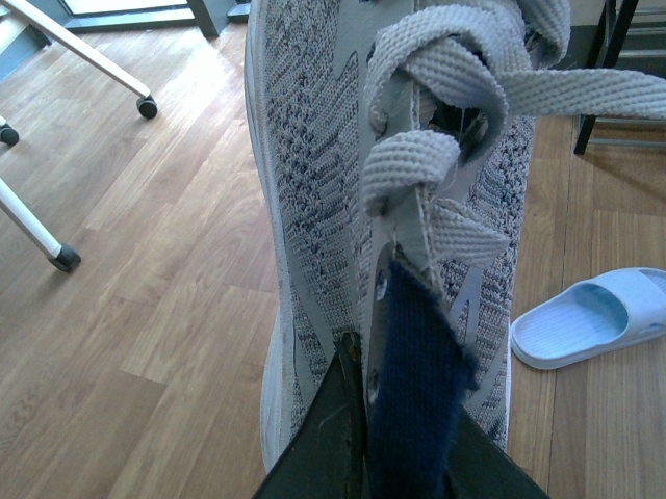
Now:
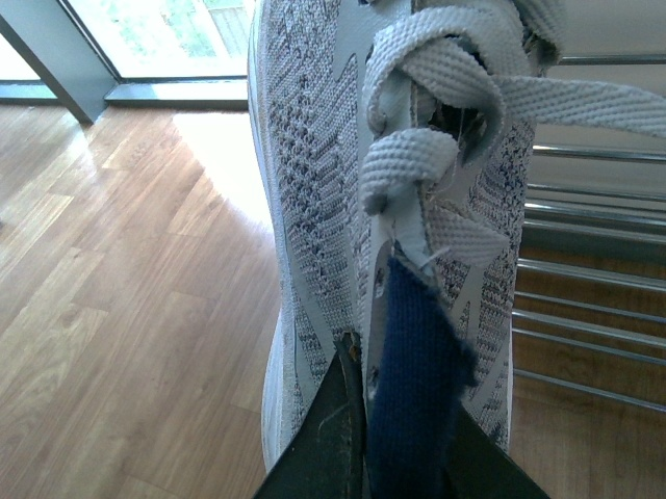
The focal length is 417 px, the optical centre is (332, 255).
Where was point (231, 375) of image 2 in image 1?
[233, 371]
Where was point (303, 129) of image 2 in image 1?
moved
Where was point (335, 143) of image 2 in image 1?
moved
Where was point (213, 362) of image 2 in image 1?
[214, 358]
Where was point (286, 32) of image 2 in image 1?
moved
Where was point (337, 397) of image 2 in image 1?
on the gripper
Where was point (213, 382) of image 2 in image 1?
[215, 378]
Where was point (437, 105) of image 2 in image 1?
on the gripper
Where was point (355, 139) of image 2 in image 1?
moved
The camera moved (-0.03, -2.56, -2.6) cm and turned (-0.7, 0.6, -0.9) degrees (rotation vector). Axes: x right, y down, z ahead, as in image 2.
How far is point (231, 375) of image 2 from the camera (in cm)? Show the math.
Same point in image 1: (233, 371)
Lens distortion: small
With the camera's turn undone = (233, 371) rotated by (0.7, -0.6, 0.9) degrees = (227, 364)
Parallax in y = 364 − 375 = -11 px
Pixels from centre = 364 − 255 = 109 px
Depth = (focal length × move down − pixels from centre × move ahead) ÷ parallax = (417 × (-2.56) − 109 × (-2.6)) ÷ (-11) = (-1067.52 − (-283.4)) ÷ (-11) = -784.12 ÷ (-11) = 71.3 cm
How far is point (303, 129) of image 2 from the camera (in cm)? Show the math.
Same point in image 1: it moved, so can't triangulate
Depth ≈ 10.5 cm
